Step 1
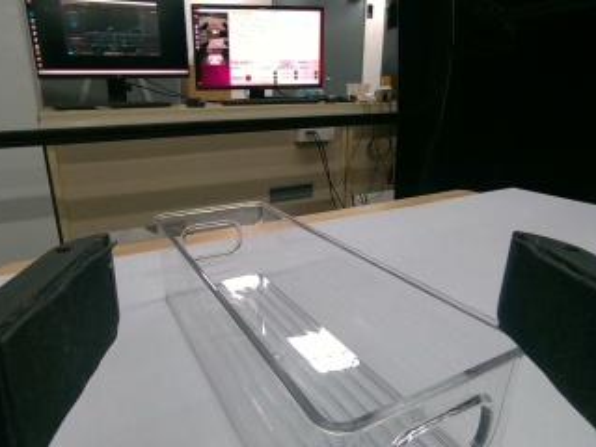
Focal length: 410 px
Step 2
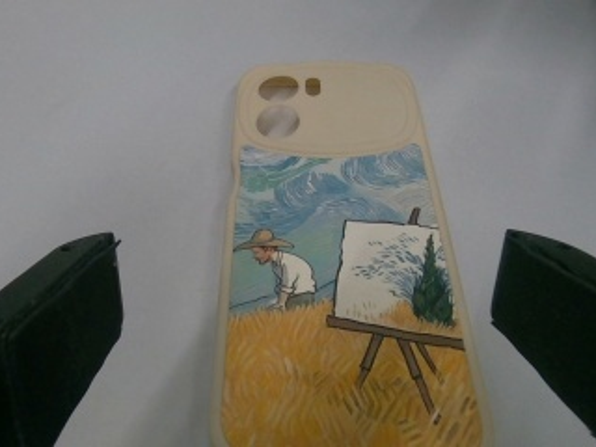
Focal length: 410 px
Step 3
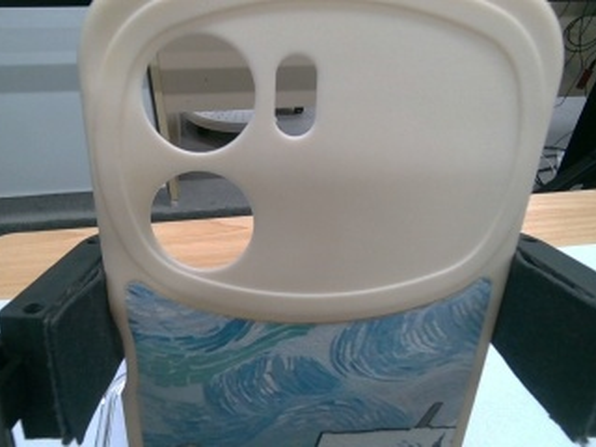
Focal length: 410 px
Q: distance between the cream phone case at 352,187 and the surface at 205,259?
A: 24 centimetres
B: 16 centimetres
A
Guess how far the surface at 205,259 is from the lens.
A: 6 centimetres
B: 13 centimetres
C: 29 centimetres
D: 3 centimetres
C
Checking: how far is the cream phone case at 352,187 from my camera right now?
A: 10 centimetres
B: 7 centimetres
B
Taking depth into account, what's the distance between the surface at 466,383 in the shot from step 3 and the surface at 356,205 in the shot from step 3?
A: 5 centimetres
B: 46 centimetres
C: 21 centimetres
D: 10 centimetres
A
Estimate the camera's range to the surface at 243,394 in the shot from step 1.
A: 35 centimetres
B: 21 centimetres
B
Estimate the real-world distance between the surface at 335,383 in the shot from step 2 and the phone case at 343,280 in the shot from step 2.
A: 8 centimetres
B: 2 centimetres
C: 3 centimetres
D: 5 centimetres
C
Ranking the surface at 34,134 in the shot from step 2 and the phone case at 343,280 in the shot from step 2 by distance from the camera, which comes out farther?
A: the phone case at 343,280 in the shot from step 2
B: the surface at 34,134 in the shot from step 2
B
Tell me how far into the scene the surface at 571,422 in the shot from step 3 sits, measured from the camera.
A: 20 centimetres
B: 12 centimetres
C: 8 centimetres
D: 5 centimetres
C
